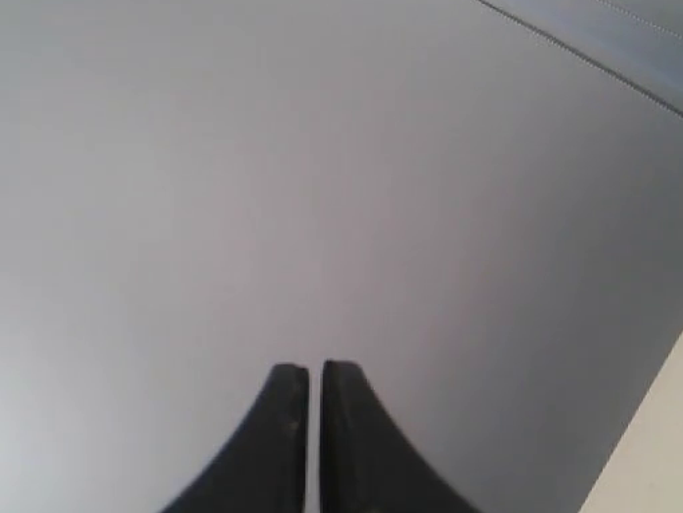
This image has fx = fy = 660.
Input: Please report the distance between the lens and pixel x=169, y=410. Report lengths in centimeters. Leave out the unit.
Output: 91.7
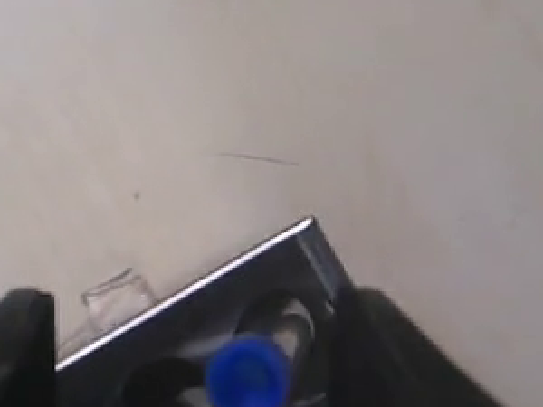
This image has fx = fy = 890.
Input: Please report the distance between the lens and pixel x=265, y=40. Report lengths in centimeters. Leave out the unit.
Output: 26.3
